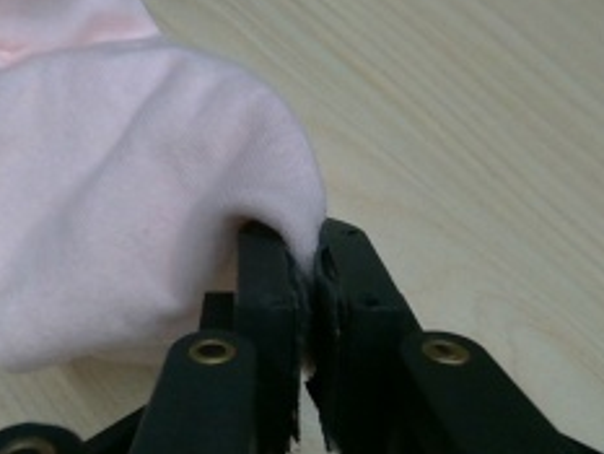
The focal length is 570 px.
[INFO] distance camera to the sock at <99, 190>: 10 cm
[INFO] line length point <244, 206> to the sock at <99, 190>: 3 cm
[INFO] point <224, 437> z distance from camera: 6 cm
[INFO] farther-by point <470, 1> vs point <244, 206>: 14 cm
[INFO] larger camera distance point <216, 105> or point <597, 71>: point <597, 71>
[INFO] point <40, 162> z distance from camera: 11 cm
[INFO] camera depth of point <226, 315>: 8 cm
